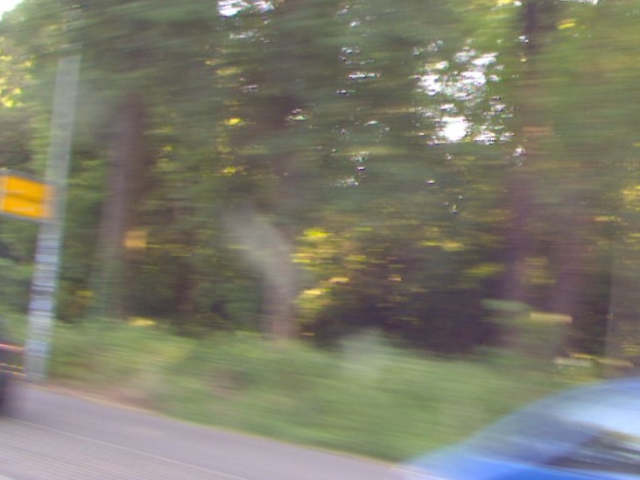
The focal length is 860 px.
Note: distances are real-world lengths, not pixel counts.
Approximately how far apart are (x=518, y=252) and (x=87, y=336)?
934 cm

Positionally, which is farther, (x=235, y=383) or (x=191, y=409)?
(x=235, y=383)

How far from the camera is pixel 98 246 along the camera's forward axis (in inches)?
849

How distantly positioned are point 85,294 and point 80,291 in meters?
0.78

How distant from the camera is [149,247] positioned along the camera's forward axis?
1968 cm

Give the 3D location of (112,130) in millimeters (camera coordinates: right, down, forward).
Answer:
(-4403, -2195, 20470)

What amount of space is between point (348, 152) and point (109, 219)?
24.5ft

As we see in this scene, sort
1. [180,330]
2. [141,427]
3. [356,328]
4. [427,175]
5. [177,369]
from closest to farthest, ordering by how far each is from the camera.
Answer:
[141,427], [427,175], [177,369], [180,330], [356,328]

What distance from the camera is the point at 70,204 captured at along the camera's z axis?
20.5 meters

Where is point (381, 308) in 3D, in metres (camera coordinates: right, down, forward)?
(1.87, 2.00, 26.22)

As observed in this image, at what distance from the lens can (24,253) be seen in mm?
21393

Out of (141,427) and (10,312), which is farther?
(10,312)

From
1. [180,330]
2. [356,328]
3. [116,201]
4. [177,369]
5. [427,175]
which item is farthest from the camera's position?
[356,328]

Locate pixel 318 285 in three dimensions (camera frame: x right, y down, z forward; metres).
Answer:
(-0.01, 1.41, 27.57)

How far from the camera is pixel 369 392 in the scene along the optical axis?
1141cm

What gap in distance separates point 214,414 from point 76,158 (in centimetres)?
1089

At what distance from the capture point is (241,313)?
29193 mm

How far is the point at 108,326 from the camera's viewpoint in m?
18.7

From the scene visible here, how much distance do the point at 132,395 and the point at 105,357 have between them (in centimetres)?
206

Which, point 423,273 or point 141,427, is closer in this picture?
point 141,427

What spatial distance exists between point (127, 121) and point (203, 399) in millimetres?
7796

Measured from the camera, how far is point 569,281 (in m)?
16.5

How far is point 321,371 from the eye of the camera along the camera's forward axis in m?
13.1
